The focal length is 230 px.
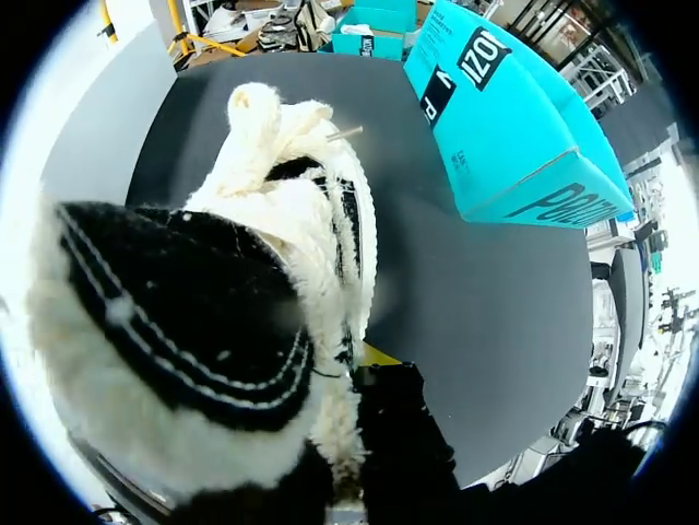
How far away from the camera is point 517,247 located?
24.3cm

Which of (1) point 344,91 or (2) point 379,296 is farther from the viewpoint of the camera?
(1) point 344,91

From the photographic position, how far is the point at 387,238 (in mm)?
212

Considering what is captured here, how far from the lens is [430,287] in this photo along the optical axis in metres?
0.21

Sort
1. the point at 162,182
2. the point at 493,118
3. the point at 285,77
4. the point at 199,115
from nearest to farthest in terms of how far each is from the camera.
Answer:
the point at 493,118 → the point at 162,182 → the point at 199,115 → the point at 285,77

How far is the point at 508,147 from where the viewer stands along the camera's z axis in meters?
0.14

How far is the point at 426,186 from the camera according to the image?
232 millimetres

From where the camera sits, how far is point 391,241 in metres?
0.21

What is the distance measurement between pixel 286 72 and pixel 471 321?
395 millimetres

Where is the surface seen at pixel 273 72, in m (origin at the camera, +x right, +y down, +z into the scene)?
(-0.112, -0.268, 0.233)

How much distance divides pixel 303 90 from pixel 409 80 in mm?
168

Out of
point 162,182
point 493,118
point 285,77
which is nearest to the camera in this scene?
point 493,118

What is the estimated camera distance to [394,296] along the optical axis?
20.3 centimetres

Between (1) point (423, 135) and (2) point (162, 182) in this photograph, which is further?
(1) point (423, 135)

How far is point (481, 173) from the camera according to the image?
0.18m

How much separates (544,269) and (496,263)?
4.52 inches

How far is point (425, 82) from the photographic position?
23.1 cm

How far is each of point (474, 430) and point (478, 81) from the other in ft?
1.24

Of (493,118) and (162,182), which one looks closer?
(493,118)

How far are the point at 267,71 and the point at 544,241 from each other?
483 millimetres

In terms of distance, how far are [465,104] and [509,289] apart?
0.21 m

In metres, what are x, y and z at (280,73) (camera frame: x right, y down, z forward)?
(-0.101, -0.263, 0.234)

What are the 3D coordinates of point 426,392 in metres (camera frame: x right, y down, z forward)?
(0.073, 0.129, 0.190)
